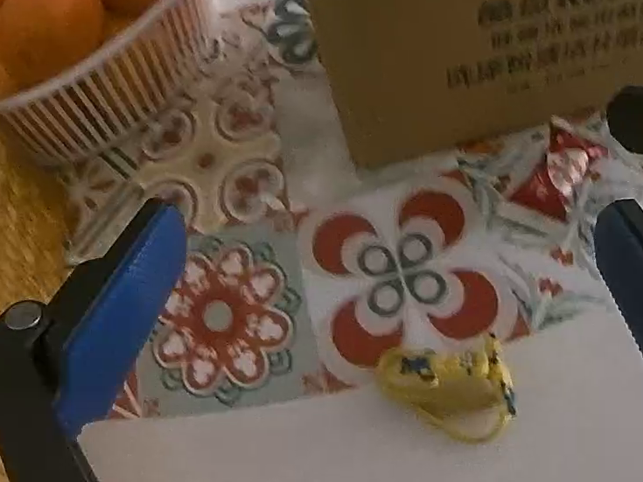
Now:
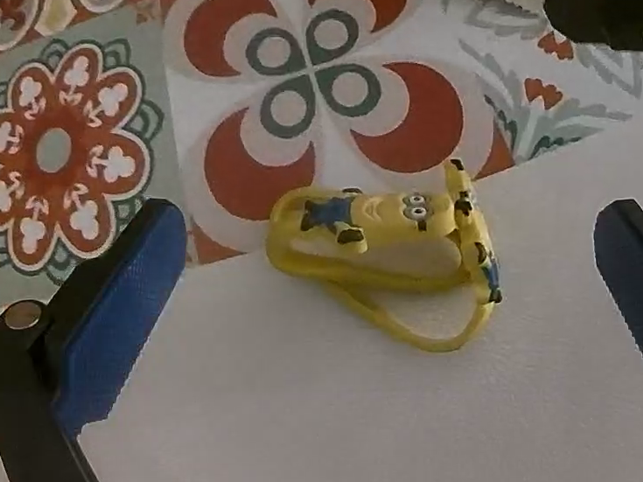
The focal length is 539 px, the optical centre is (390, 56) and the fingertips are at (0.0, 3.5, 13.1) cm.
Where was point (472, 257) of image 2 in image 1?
[498, 389]
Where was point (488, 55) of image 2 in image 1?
[516, 264]
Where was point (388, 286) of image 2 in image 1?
[449, 406]
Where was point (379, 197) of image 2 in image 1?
[445, 355]
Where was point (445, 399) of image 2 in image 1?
[480, 473]
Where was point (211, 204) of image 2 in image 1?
[336, 356]
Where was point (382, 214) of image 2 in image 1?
[447, 365]
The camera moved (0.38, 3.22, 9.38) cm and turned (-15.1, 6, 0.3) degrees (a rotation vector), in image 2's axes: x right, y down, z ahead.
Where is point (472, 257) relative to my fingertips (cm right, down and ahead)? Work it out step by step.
Match in image 1: (498, 389)
Lens distortion: too large to triangulate
Depth ≈ 11.5 cm
Right of the camera ≈ 1.9 cm
Down from the camera ≈ 4.5 cm
Offset = (right, down, depth) - fingertips = (1.9, 4.5, 11.5) - (0.0, 3.5, 13.1) = (1.9, 1.0, -1.6) cm
Between the fingers? yes
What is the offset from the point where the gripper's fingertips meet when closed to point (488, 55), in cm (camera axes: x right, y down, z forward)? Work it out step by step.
Match in image 1: (516, 264)
Lens distortion: too large to triangulate
Depth ≈ 16.5 cm
Right of the camera = (x - centre x) × depth / focal length = (488 - 390) × 16.5 / 539 = 3.0 cm
Down from the camera = (y - centre y) × depth / focal length = (55 - 56) × 16.5 / 539 = 0.0 cm
Offset = (right, down, depth) - fingertips = (3.0, 0.0, 16.5) - (0.0, 3.5, 13.1) = (3.0, -3.5, 3.4) cm
Between the fingers? no
